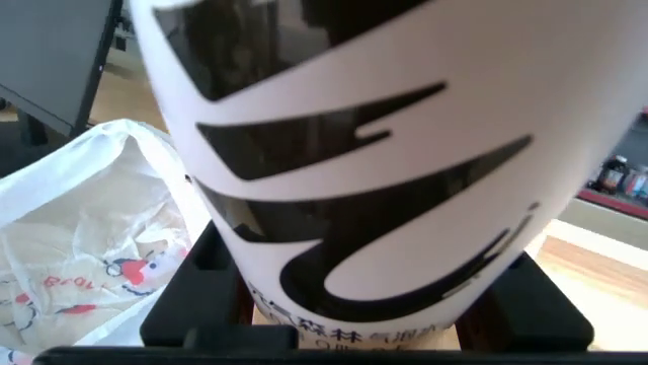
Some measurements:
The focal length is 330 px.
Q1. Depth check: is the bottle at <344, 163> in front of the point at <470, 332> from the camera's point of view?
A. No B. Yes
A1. B

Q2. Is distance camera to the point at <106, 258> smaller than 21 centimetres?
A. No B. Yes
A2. A

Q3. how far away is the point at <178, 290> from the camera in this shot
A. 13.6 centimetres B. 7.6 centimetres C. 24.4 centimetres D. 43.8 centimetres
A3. B

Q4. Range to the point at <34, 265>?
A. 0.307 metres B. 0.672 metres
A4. A

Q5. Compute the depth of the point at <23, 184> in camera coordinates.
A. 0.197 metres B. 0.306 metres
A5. B

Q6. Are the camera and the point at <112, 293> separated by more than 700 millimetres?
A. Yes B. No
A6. B

